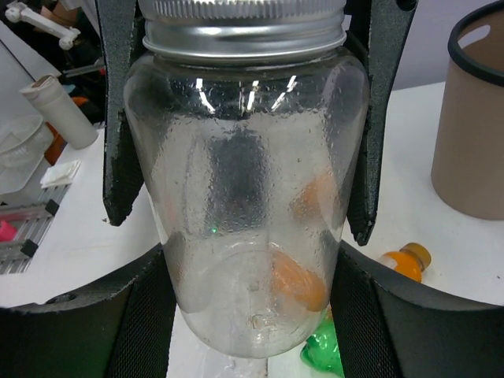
Is the labelled orange bottle seen at (412, 259) sitting left or right of the fingertips?
Going by the photo, right.
The green bottle seen at (320, 350) right of the gripper?
Yes
The labelled orange bottle seen at (412, 259): how far in front of the fingers, along the direction the hand points?
The labelled orange bottle seen at (412, 259): 0.114m.
